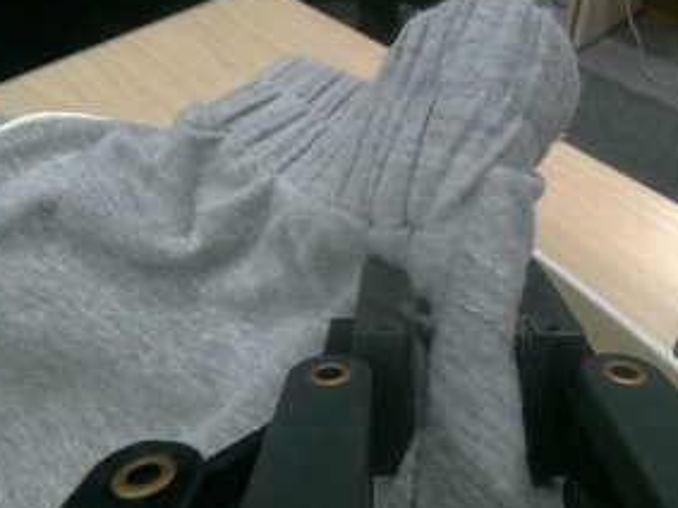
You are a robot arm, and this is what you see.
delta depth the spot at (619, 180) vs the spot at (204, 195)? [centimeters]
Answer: About 16.2 centimetres
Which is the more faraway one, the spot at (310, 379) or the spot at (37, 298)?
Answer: The spot at (37, 298)
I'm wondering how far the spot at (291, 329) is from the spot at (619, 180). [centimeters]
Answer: About 27.9 centimetres
